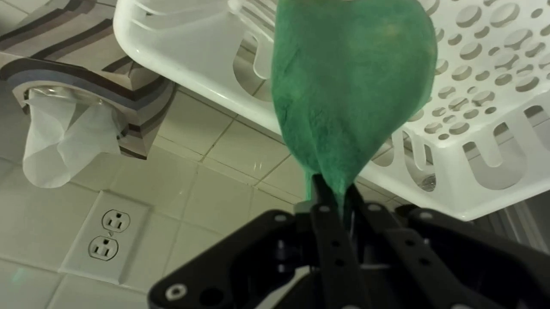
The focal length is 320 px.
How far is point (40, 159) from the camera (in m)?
0.23
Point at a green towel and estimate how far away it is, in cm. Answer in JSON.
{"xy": [355, 50], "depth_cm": 14.5}
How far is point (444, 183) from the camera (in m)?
0.41
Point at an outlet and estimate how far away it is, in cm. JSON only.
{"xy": [115, 220], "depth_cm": 42.4}
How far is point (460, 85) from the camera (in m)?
0.37
